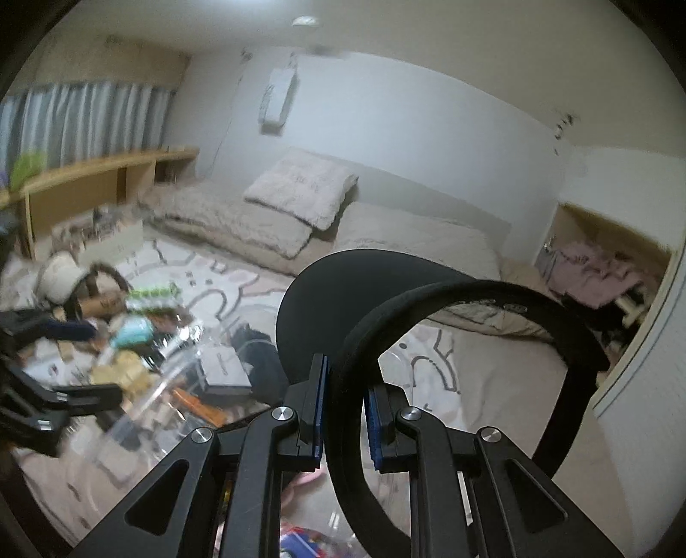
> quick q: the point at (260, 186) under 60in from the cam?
Yes
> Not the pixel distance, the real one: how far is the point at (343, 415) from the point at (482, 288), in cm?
approx 8.1cm
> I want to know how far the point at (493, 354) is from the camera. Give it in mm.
It's roughly 760mm from the lens.
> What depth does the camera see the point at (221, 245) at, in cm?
That's 90.3cm.
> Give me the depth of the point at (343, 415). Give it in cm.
About 9.7cm from the camera.
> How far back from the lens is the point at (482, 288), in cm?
10.9cm, roughly.
